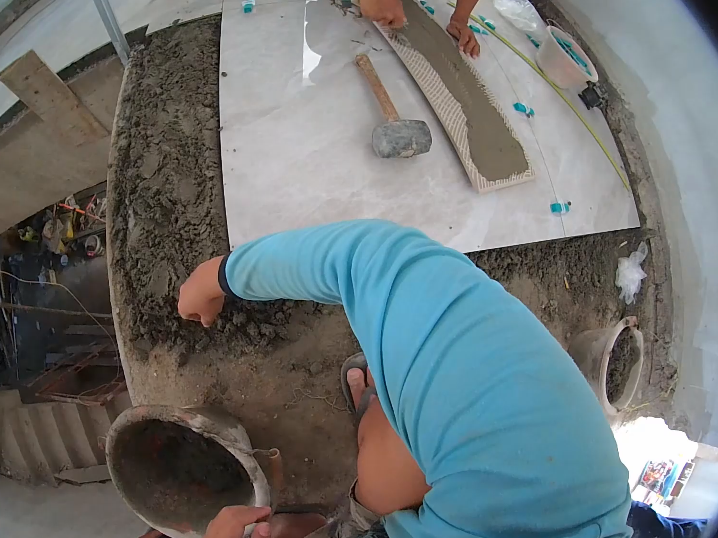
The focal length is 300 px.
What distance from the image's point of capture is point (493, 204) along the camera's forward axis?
58.6 cm

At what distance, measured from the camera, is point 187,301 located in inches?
15.16

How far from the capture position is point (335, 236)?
0.267 m

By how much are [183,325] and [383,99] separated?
59.9 centimetres

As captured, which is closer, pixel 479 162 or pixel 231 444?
pixel 231 444

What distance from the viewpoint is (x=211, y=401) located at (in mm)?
492

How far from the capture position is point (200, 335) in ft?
1.643

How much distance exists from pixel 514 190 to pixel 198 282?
2.170 ft

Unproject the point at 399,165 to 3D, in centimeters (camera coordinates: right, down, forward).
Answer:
(8.4, -20.7, 56.1)

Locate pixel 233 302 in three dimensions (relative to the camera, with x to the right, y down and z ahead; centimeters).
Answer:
(-23.0, 6.0, 50.6)

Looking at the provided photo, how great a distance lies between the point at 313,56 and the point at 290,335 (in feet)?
2.012

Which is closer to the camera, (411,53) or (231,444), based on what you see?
(231,444)

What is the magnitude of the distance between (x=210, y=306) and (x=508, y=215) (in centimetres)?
61.9

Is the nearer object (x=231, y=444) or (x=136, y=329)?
(x=231, y=444)

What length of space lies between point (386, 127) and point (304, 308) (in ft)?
1.198

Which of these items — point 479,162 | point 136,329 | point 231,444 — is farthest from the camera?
point 479,162

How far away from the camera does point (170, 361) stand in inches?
18.97

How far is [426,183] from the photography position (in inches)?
22.30

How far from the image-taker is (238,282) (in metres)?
0.326

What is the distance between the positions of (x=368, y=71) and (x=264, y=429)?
0.780 meters

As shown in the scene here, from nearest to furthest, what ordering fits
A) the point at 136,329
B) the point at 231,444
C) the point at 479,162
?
the point at 231,444 → the point at 136,329 → the point at 479,162

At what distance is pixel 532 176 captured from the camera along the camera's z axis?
62.3 cm

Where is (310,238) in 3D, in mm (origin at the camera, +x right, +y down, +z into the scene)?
(-46, -29, 278)
